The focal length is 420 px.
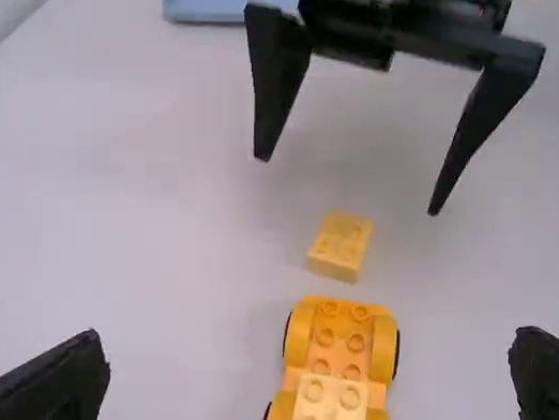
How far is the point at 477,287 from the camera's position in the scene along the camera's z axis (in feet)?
0.828

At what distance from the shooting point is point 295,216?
29.7 centimetres

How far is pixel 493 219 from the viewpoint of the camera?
0.925 ft

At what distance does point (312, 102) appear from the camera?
0.373 meters

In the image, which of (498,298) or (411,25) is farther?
(498,298)

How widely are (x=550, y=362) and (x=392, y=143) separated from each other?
0.274 meters

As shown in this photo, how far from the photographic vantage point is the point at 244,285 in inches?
10.52

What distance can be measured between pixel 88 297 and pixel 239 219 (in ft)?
0.353

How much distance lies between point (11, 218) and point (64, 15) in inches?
12.10

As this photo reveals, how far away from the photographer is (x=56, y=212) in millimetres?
317

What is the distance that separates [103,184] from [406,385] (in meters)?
0.257

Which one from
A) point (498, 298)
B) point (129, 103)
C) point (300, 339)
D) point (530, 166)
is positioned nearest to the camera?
point (300, 339)

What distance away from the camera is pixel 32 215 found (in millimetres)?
317

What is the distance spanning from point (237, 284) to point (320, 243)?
59mm

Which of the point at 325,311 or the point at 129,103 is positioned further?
the point at 129,103

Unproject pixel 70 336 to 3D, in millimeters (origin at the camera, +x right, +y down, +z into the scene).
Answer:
(-124, 75, 257)

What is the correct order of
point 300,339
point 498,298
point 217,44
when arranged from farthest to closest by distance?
1. point 217,44
2. point 498,298
3. point 300,339

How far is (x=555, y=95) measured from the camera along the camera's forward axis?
13.95 inches

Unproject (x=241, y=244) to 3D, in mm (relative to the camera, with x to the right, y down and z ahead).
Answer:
(-25, 23, 286)

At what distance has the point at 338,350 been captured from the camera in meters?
0.215

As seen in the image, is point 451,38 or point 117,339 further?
point 117,339

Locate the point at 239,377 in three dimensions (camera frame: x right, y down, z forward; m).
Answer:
(-0.022, 0.092, 0.233)

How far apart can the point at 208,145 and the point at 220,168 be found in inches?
1.19
